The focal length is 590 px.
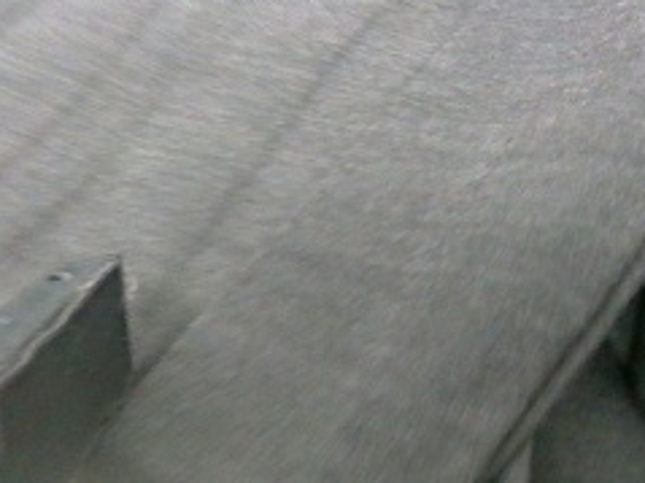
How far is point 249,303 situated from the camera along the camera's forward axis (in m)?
0.095

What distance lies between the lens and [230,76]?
0.154 metres

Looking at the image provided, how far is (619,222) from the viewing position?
0.083 m

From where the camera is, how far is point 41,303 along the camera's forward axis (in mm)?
78

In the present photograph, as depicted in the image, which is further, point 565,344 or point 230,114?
point 230,114

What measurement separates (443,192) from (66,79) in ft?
0.388

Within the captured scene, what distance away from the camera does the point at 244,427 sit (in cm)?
8.3

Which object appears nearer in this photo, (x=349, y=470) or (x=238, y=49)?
(x=349, y=470)

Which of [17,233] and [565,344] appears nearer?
[565,344]

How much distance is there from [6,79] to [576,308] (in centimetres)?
16.3

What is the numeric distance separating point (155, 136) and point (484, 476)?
0.109 meters

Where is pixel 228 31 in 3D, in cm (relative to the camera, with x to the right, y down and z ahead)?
(-2.6, -5.9, 16.4)

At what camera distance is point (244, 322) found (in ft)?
0.305

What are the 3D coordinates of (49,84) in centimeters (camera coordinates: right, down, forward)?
(-7.6, -4.3, 16.3)

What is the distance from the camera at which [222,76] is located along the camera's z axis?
15.4cm

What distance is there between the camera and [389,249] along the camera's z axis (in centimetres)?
9.3
